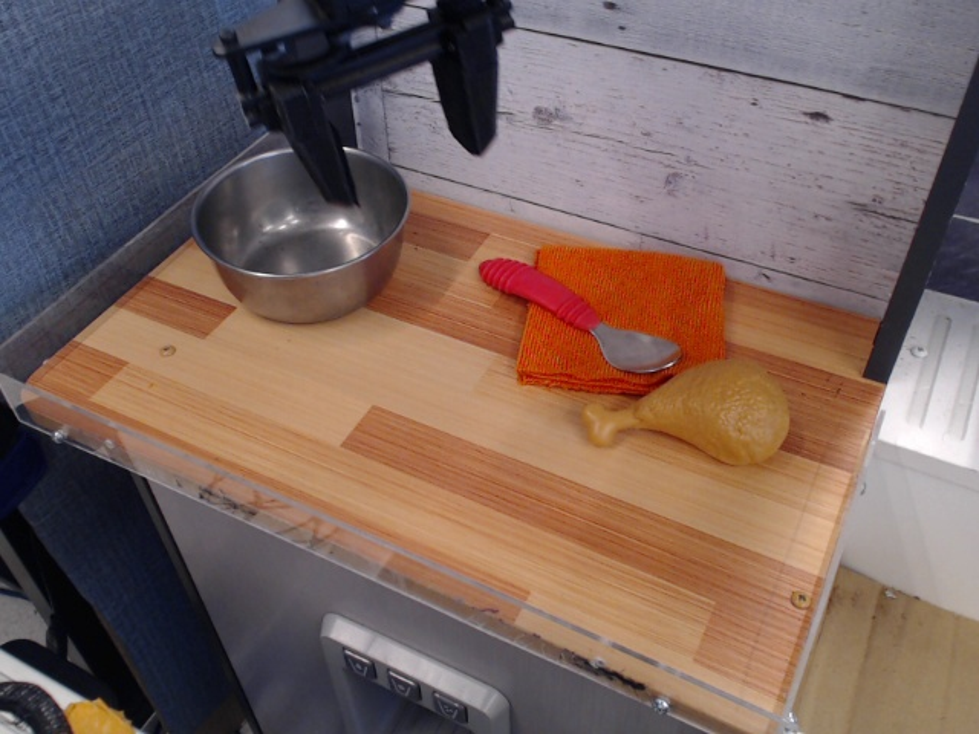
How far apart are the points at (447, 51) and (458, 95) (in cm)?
1.8
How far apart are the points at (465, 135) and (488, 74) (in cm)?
2.9
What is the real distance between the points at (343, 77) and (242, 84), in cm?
3.4
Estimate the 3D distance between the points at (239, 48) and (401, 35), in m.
0.057
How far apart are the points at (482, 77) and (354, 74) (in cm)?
4.5
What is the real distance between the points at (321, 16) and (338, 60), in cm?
1.9
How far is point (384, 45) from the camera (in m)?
0.318
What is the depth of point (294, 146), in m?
0.316
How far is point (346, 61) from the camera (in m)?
0.314
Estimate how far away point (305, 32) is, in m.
0.297
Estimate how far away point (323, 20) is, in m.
0.296
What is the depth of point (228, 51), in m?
0.294
